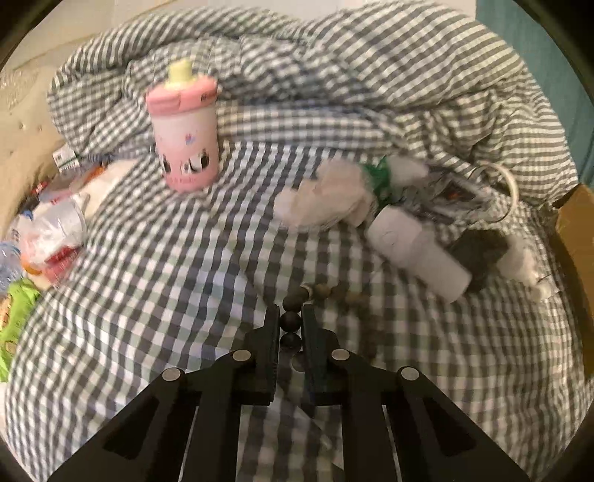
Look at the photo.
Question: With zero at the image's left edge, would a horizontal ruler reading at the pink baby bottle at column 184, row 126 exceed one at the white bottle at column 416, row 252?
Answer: no

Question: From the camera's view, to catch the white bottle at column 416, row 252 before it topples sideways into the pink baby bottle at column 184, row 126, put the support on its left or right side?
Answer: left

